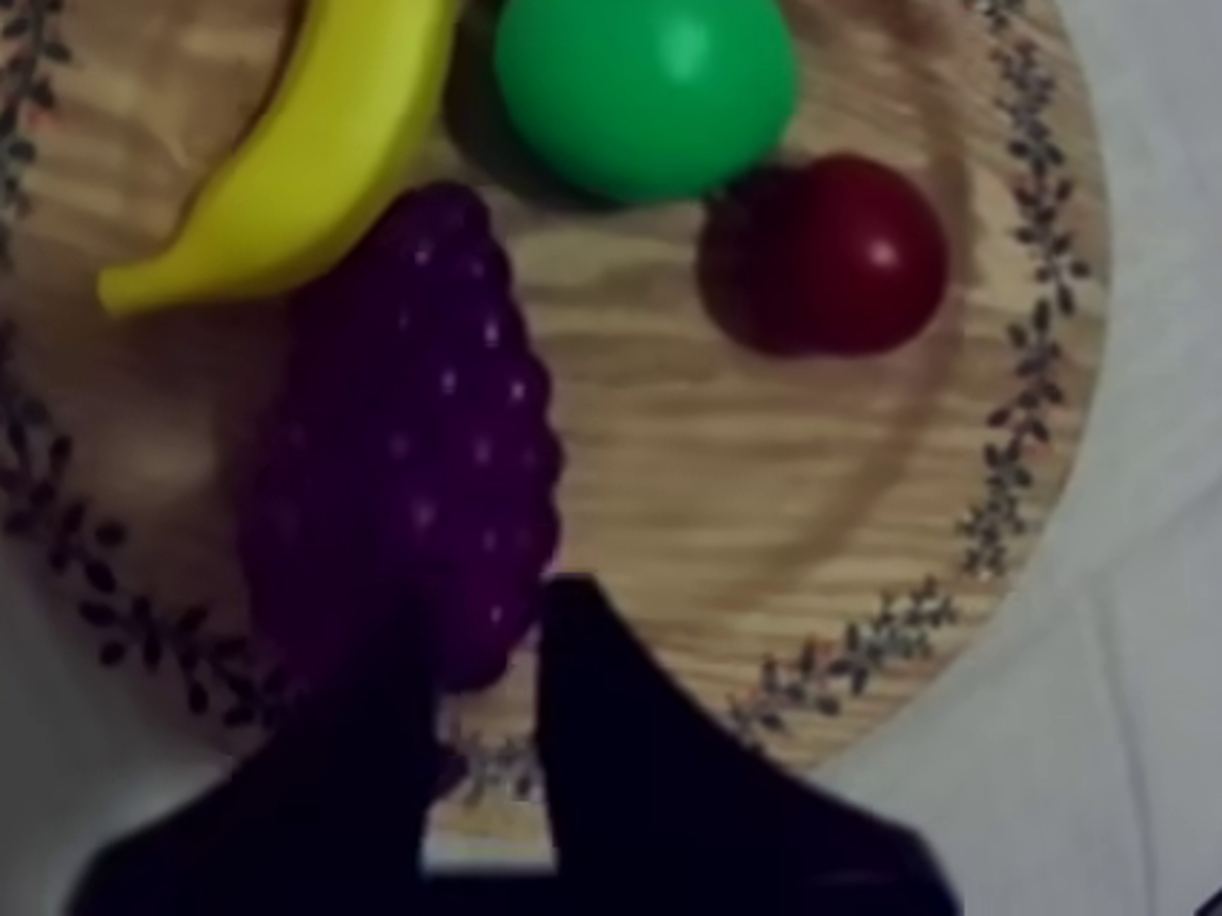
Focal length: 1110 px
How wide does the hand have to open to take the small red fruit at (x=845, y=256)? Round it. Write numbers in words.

five centimetres

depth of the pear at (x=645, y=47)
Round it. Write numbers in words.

twenty-two centimetres

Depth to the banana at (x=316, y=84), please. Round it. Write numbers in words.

twenty-three centimetres

